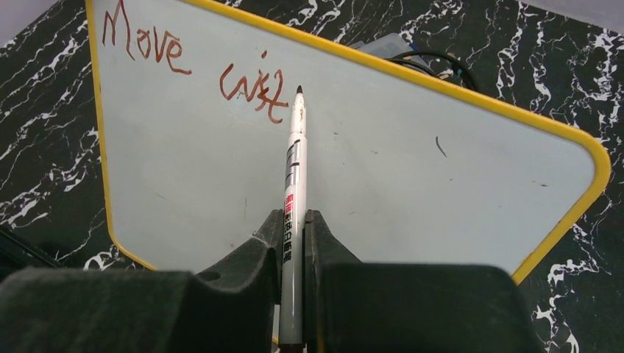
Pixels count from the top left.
[request] Depth to the surface at (549, 318), please.
A: 34.7 cm B: 63.6 cm
[reply] A
[request] Looking at this photo, what's the depth of the surface at (20, 126)?
A: 175.9 cm B: 22.4 cm C: 44.5 cm D: 88.5 cm
[reply] C
[request] Can you tell how far the surface at (357, 162) is from the camera?
A: 12.7 cm B: 20.6 cm C: 54.1 cm D: 33.4 cm
[reply] B
[request] What is the direct line distance between the surface at (364, 81) and the surface at (439, 246)?
A: 20.3 cm B: 11.6 cm C: 6.6 cm
[reply] B
